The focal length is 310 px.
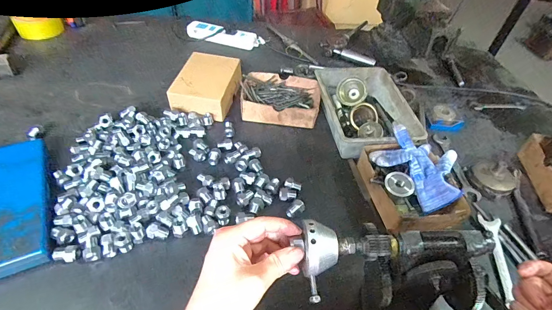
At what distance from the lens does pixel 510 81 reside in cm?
91.9

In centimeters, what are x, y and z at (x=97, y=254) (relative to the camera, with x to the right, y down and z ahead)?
(-24.9, 13.9, 42.9)

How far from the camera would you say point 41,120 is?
63.4 cm

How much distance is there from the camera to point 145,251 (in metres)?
0.452

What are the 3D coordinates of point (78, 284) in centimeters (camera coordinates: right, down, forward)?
(-26.4, 17.4, 41.1)

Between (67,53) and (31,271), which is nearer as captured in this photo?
(31,271)

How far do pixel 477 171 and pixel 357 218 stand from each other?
27.4 centimetres

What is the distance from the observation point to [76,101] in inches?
26.74

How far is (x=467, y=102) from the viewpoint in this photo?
2.650 feet

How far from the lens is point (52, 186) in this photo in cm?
50.0

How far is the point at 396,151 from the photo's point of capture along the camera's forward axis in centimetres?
54.7

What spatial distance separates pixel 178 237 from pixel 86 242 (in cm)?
12.5

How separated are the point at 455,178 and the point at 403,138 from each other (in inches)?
6.09

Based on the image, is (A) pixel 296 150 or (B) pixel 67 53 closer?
(A) pixel 296 150

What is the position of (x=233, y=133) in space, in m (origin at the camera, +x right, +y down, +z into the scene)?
(-0.089, -0.044, 0.637)

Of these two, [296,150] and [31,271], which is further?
[296,150]

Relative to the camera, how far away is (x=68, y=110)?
0.657m

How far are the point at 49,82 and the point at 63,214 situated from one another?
421 millimetres

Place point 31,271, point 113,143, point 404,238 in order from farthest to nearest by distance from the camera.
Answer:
1. point 113,143
2. point 31,271
3. point 404,238

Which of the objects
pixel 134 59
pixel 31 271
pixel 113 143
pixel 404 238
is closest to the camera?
pixel 404 238

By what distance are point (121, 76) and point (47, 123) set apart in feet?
0.684

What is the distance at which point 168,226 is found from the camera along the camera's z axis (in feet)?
1.540

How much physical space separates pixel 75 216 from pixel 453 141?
73.4 centimetres
